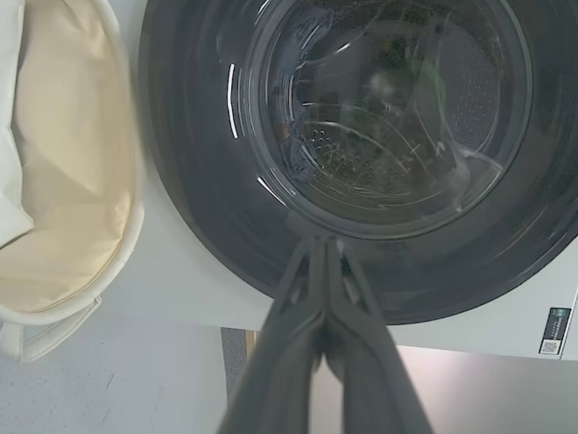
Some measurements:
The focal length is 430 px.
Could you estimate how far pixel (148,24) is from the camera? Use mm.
400 millimetres
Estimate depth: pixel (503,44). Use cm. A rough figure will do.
39 centimetres
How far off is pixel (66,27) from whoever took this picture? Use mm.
385 millimetres
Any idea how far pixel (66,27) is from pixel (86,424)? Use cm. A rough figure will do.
73 centimetres
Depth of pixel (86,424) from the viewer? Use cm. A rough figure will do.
83 centimetres
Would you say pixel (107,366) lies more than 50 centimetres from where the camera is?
yes
